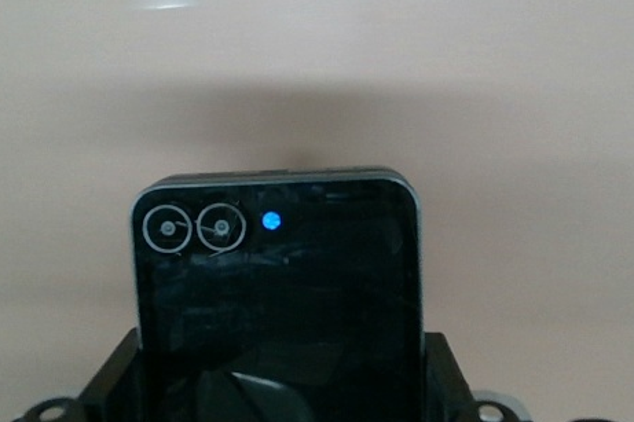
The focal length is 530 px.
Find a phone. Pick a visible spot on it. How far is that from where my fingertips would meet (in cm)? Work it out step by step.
Where the fingertips would meet: pixel (287, 350), depth ≈ 16.4 cm
Phone: pixel (278, 276), depth ≈ 12.6 cm
Forward = object depth - fingertip depth = 12.6 - 16.4 = -3.8 cm
Right of the fingertips ≈ 0.0 cm
Down from the fingertips ≈ -3.2 cm
Straight-line distance = sqrt(forward^2 + right^2 + down^2) = sqrt((-3.8)^2 + 0.0^2 + (-3.2)^2) = 5.0 cm
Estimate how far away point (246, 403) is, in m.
0.129
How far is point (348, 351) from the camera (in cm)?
12.8
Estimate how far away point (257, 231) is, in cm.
12.5
